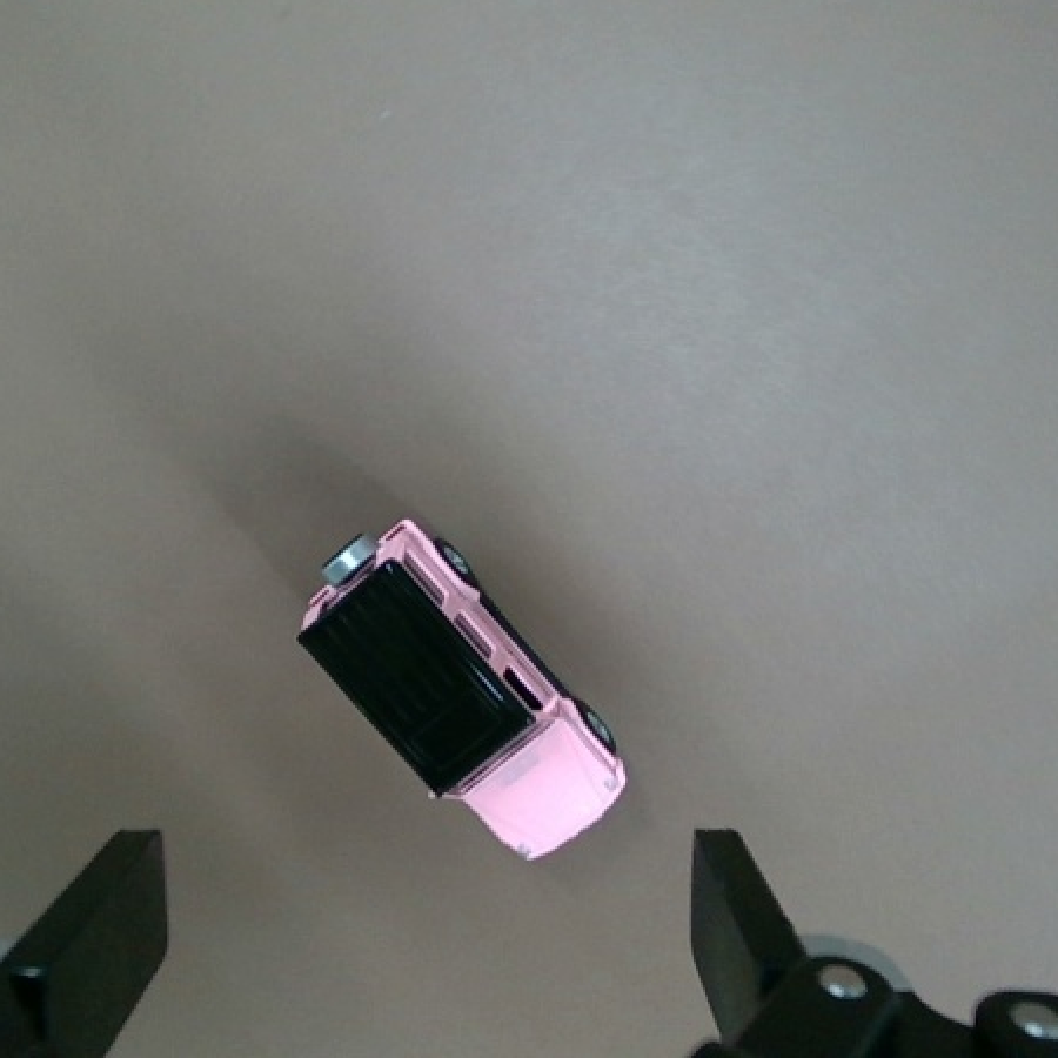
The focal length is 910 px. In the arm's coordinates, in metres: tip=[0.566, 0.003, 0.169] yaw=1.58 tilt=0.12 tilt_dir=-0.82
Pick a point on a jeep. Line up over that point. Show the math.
Jeep: pixel (461, 687)
Going straight down, the gripper lands at: (494, 615)
Offset right in the image ~ -0.009 m
Offset up in the image ~ -0.016 m
Image right, in the arm's axes = (cos(yaw), sin(yaw)) = (cos(1.58), sin(1.58)) = (-0.009, 1.000)
Image up, in the arm's axes = (-sin(yaw), cos(yaw)) = (-1.000, -0.009)
Move = offset right * image right + offset up * image up = -0.009 * (-0.009, 1.000) + (-0.016) * (-1.000, -0.009) = (0.016, -0.009) m
New position = tip + move = (0.566, 0.003) + (0.016, -0.009) = (0.582, -0.006) m
Distance to move = sqrt(0.016**2 + (-0.009)**2) = 0.018 m
Lined up before the move (within 0.02 m)? 0.018 < 0.02, so yes
